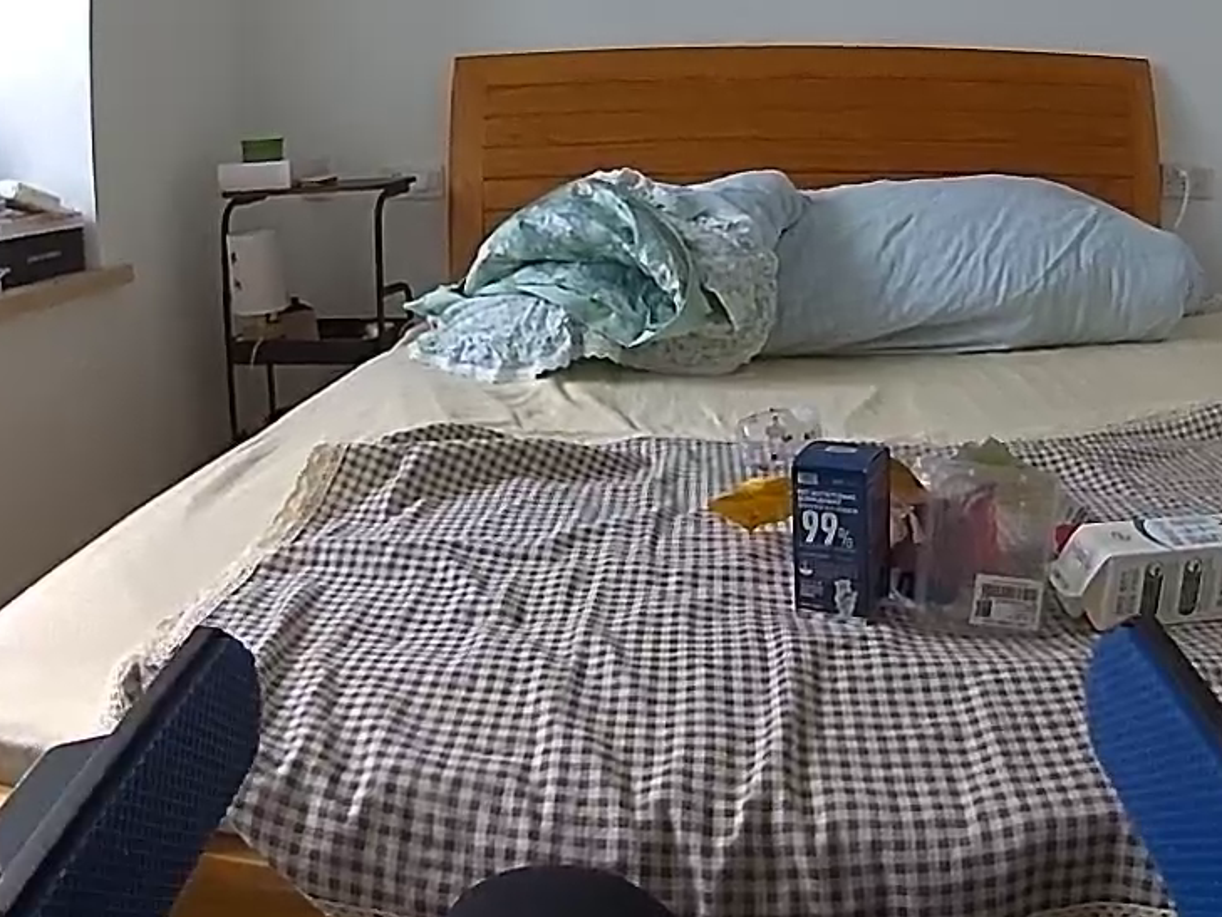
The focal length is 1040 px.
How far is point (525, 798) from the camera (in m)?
0.558
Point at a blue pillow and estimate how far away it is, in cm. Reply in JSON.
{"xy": [986, 264], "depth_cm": 177.5}
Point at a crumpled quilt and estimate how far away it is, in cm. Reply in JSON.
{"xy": [600, 277], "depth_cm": 165.4}
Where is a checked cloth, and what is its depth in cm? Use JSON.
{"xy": [617, 696], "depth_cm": 65.8}
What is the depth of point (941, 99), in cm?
236.2
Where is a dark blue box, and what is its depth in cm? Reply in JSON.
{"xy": [838, 532], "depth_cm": 76.0}
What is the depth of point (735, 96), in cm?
239.1
